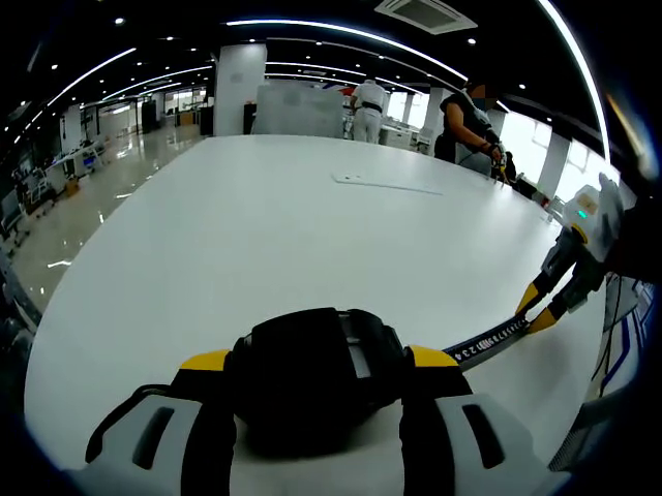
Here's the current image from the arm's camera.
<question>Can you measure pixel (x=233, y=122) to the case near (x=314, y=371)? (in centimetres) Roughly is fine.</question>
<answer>around 485 cm</answer>
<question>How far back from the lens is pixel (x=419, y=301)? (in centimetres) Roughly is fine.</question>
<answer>around 22 cm</answer>
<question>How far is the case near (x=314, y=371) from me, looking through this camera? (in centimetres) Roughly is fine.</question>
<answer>around 7 cm</answer>
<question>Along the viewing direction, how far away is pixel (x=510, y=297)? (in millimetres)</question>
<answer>around 232 mm</answer>
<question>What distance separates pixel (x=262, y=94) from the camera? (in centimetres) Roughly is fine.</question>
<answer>around 83 cm</answer>
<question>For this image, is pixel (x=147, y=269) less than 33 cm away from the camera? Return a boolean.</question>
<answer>true</answer>
